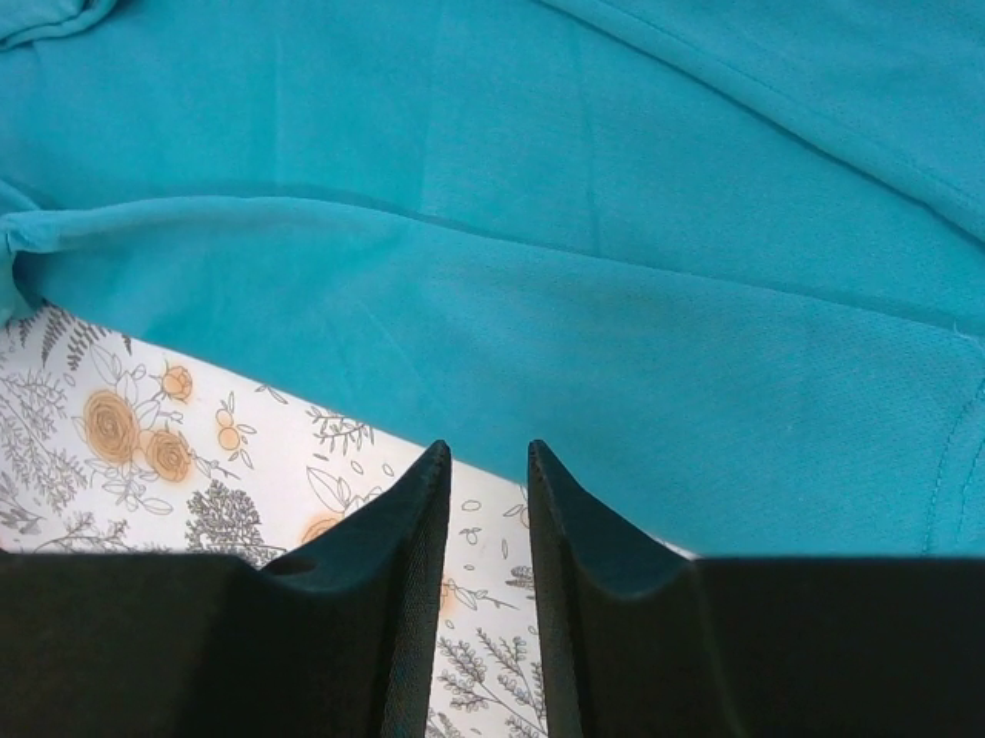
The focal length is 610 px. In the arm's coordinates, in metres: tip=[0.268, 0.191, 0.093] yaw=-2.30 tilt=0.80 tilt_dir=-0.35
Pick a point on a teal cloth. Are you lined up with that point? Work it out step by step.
Teal cloth: pixel (665, 239)
Where the gripper would land if lowered vertically: (567, 399)
Gap right in the image ~ 0.034 m
Gap up in the image ~ 0.057 m
Image right, in the arm's axes = (cos(yaw), sin(yaw)) = (cos(-2.30), sin(-2.30)) = (-0.666, -0.746)
Image up, in the arm's axes = (-sin(yaw), cos(yaw)) = (0.746, -0.666)
Move = gap right * image right + gap up * image up = 0.034 * (-0.666, -0.746) + 0.057 * (0.746, -0.666) = (0.020, -0.063) m
New position = tip + move = (0.268, 0.191) + (0.020, -0.063) = (0.288, 0.128) m
Distance to move = sqrt(0.020**2 + (-0.063)**2) = 0.066 m
Lined up (within 0.02 m)? 0.066 >= 0.02, so no
